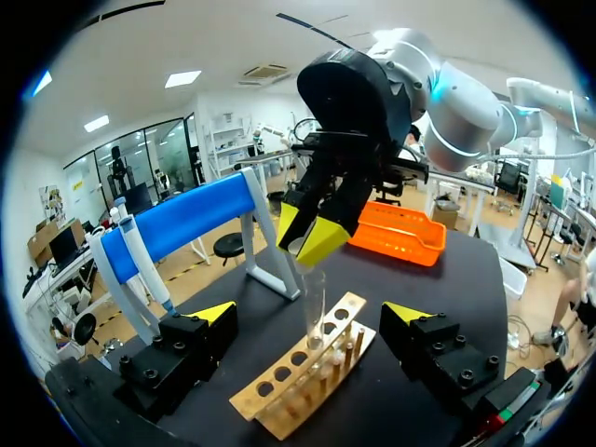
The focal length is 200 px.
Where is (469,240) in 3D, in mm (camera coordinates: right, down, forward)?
(555, 28, 507)

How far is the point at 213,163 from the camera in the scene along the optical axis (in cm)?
404.1

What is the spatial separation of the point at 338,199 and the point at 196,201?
218 millimetres

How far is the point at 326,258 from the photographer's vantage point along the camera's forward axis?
526mm

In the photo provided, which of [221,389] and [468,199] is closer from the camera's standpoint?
[221,389]

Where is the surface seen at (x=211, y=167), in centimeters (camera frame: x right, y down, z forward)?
(-225.4, -154.8, 411.0)

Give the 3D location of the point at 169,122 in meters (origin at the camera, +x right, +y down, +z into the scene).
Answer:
(-3.802, -3.053, 3.851)

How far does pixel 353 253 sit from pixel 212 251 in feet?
6.42

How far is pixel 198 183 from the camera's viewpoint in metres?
5.13

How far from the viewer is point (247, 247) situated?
1.459ft

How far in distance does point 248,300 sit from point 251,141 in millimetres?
5082

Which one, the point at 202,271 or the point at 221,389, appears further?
the point at 202,271

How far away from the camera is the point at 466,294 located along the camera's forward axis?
33.3 cm

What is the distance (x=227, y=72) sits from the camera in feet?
8.55

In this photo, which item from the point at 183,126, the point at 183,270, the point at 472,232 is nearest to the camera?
the point at 472,232

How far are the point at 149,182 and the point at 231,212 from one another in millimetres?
5692

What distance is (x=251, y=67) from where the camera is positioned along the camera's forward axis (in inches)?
105.01

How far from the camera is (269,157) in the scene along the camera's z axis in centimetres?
293.7

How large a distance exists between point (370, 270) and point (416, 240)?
13.7 cm

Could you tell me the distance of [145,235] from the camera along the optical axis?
0.666 ft

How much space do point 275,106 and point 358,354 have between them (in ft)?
19.85

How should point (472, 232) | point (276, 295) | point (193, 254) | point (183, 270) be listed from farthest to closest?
point (193, 254), point (183, 270), point (472, 232), point (276, 295)

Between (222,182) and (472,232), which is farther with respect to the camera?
(472,232)
